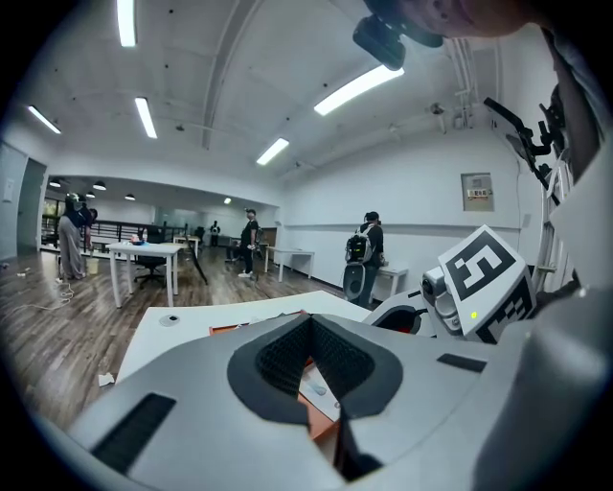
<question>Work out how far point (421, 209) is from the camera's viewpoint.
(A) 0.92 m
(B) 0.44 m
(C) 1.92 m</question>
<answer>(C)</answer>
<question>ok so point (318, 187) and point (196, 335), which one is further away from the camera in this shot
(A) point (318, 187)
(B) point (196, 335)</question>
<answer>(A)</answer>
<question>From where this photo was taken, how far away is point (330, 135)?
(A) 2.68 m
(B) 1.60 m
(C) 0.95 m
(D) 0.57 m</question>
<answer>(A)</answer>
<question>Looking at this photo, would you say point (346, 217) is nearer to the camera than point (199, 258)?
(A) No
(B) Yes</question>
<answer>(B)</answer>
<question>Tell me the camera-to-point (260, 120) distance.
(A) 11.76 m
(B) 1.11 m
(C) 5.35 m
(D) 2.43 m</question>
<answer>(D)</answer>
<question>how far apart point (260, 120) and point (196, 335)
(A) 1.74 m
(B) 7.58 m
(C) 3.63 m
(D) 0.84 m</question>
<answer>(C)</answer>
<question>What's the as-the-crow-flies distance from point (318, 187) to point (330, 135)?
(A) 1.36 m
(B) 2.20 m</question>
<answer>(A)</answer>
